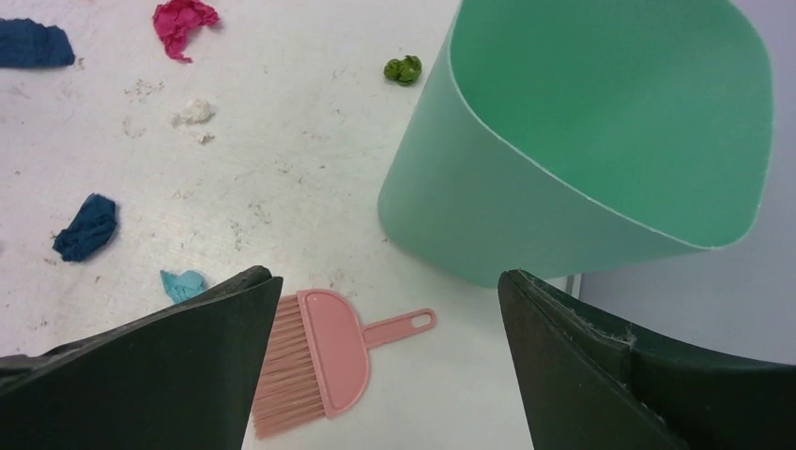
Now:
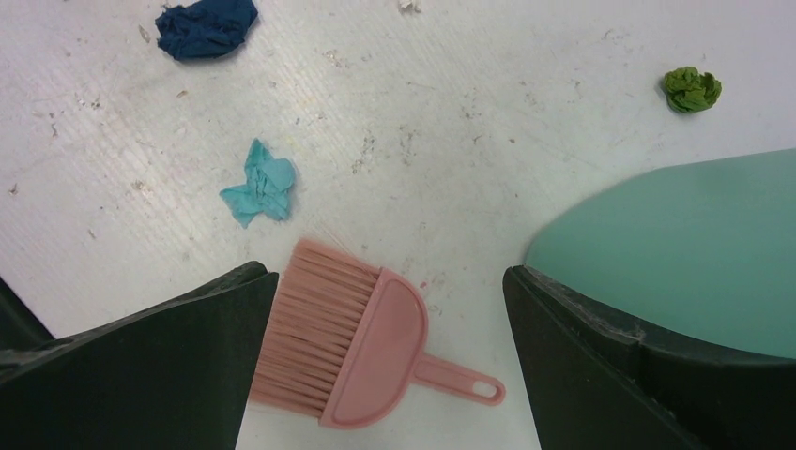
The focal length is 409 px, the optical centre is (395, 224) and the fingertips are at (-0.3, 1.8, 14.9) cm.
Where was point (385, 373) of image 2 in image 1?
[347, 355]
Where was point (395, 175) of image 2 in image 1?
[266, 234]
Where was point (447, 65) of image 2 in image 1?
[251, 153]
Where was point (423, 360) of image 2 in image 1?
[365, 329]
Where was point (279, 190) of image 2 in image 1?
[195, 289]
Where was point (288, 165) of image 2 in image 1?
[193, 273]
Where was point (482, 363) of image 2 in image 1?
[405, 305]
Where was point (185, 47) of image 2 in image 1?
[81, 249]
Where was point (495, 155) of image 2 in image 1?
[318, 181]
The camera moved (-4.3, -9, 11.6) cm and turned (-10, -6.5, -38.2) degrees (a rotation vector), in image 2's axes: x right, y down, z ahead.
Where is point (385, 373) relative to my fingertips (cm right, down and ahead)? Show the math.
In image 1: (347, 355)
Lens distortion: small
Without the rotation = (347, 355) rotated by (10, 6.5, 38.2) degrees = (346, 243)
Parallax in y = 243 - 373 = -130 px
Pixels from centre = 243 - 224 = 19 px
Depth = (focal length * move down - pixels from centre * move ahead) / parallax = (409 * (-9) - 19 * 11.6) / (-130) = (-3681 - 220.4) / (-130) = -3901.4 / (-130) = 30.0 cm
Right of the camera = (x - centre x) * depth / focal length = (385 - 395) * 30.0 / 409 = -0.7 cm
Down from the camera = (y - centre y) * depth / focal length = (373 - 224) * 30.0 / 409 = 10.9 cm
Offset = (right, down, depth) - fingertips = (-0.7, 10.9, 30.0) - (-0.3, 1.8, 14.9) = (-0.4, 9.1, 15.1) cm
Between the fingers? no
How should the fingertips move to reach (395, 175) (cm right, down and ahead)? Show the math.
In image 1: (266, 234)
Lens distortion: small
Without the rotation = (266, 234) rotated by (10, 6.5, 38.2) degrees = (354, 100)
Parallax in y = 100 - 175 = -75 px
Pixels from centre = 100 - 224 = -124 px
Depth = (focal length * move down - pixels from centre * move ahead) / parallax = (409 * (-9) - (-124) * 11.6) / (-75) = (-3681 - (-1438.4)) / (-75) = -2242.6 / (-75) = 29.9 cm
Right of the camera = (x - centre x) * depth / focal length = (395 - 395) * 29.9 / 409 = 0.0 cm
Down from the camera = (y - centre y) * depth / focal length = (175 - 224) * 29.9 / 409 = -3.6 cm
Offset = (right, down, depth) - fingertips = (0.0, -3.6, 29.9) - (-0.3, 1.8, 14.9) = (0.3, -5.4, 15.0) cm
Between the fingers? no
